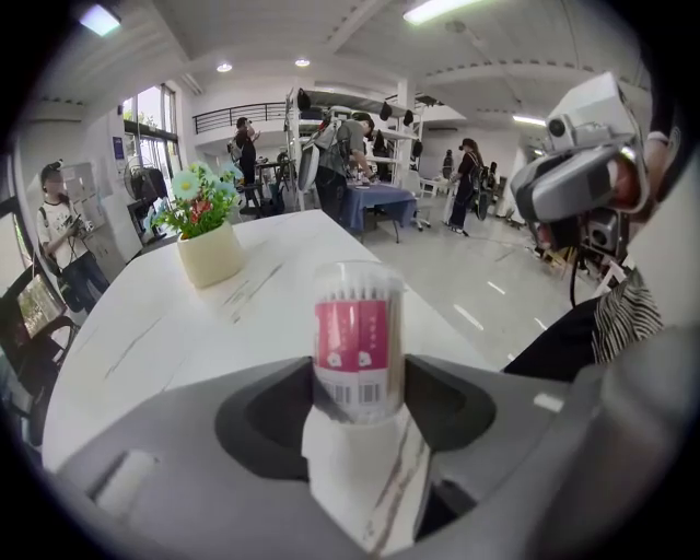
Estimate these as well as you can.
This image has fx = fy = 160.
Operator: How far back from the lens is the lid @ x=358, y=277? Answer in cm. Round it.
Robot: Approx. 8 centimeters
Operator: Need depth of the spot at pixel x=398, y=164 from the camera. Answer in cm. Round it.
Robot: Approx. 271 centimeters
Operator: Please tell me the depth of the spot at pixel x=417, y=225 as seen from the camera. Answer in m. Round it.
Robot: Approx. 2.57 meters
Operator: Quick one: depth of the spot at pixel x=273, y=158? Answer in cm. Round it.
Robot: Approx. 513 centimeters
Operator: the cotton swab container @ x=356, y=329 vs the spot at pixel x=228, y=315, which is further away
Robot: The spot at pixel x=228, y=315
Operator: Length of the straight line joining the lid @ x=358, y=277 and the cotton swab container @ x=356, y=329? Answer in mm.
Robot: Approx. 25 millimeters
